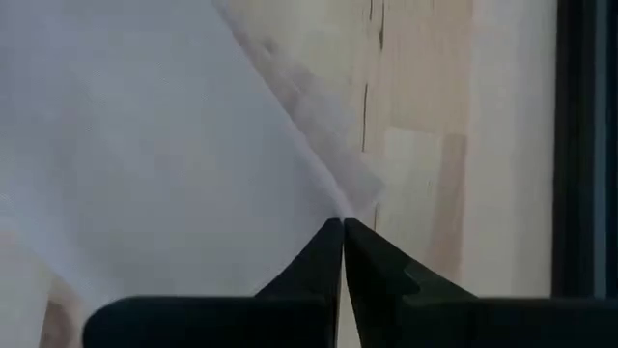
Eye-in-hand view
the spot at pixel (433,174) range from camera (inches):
6.0
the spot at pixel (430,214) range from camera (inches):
5.9
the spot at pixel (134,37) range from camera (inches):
5.1
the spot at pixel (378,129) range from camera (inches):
5.9
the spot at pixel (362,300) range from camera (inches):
3.2
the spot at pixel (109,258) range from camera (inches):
4.8
